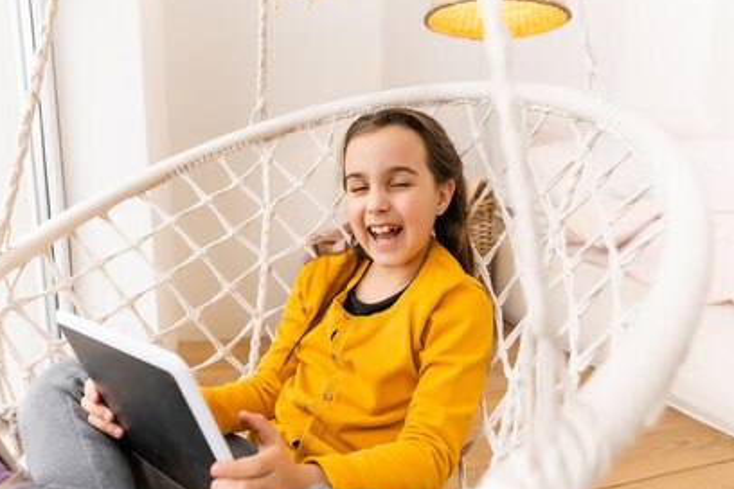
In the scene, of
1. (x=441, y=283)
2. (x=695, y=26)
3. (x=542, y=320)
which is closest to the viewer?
(x=542, y=320)

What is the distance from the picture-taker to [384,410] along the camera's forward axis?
2.33 feet

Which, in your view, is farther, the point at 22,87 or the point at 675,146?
the point at 22,87

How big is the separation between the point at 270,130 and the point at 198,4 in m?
0.97

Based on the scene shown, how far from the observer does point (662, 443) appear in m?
1.31

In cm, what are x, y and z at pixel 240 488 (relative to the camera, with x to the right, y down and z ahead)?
(-9, 18, 46)

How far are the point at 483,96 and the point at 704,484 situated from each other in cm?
87

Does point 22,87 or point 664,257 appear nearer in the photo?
point 664,257

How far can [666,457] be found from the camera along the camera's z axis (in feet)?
4.10

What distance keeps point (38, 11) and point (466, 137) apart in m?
1.48

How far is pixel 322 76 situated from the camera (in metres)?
1.84

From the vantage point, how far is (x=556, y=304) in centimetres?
154

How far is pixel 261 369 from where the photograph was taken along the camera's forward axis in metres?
0.84

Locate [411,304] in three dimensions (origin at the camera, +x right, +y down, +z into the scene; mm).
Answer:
(51, 70, 724)

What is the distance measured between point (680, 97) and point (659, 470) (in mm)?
1481

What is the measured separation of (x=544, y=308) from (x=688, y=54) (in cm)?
225

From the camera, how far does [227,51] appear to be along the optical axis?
67.9 inches

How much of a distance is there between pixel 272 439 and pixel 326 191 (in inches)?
54.3

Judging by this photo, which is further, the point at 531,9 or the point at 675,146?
the point at 531,9

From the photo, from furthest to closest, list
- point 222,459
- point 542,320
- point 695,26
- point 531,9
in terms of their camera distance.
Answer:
point 695,26, point 531,9, point 222,459, point 542,320

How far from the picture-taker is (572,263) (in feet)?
2.18

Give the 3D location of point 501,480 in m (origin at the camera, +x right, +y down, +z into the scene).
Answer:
(0.06, 0.10, 0.26)

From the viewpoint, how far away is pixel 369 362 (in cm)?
72
